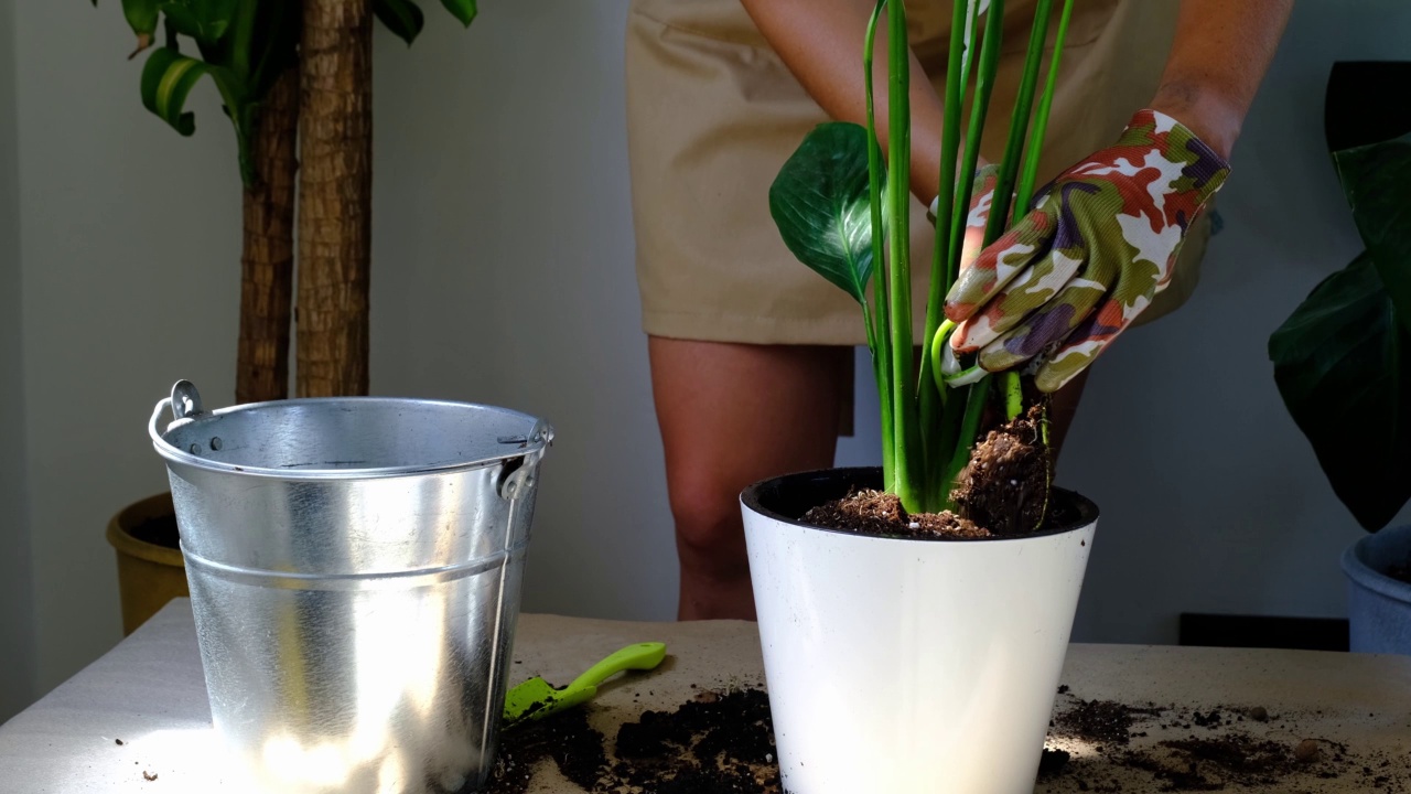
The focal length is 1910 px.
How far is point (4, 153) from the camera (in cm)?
201.7
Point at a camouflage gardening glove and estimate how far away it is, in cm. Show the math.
Pixel: (1087, 255)
Opposite edges: (979, 365), (1197, 139)
Span in the image = sqrt((1197 - 979)^2 + (365 - 139)^2) = 314 px
Actual span: about 18.4 cm
Distance from the camera = focal length * actual span / span in the image = 1910 * 18.4 / 314 = 111.9 cm
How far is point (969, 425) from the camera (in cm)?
114.4
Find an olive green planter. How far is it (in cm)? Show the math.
Pixel: (147, 558)
Opposite edges: (144, 622), (150, 496)
Span in the image = sqrt((150 - 144)^2 + (622 - 496)^2) = 126 px
Actual span: about 11.7 cm
Distance from the camera = focal length * actual span / span in the image = 1910 * 11.7 / 126 = 177.4 cm
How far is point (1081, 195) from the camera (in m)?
1.11
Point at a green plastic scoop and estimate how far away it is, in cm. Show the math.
Pixel: (580, 687)
Opposite edges: (504, 714), (665, 647)
Span in the image = sqrt((665 - 504)^2 + (714 - 647)^2) = 174 px
Actual span: about 11.8 cm
Distance from the camera = focal length * actual span / span in the image = 1910 * 11.8 / 174 = 129.5 cm
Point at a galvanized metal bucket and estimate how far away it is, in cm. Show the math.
Pixel: (354, 582)
Opposite edges: (326, 398), (386, 792)
Span in the image = sqrt((386 - 326)^2 + (792 - 398)^2) = 399 px
Actual span: about 23.2 cm
Distance from the camera = focal length * actual span / span in the image = 1910 * 23.2 / 399 = 111.1 cm
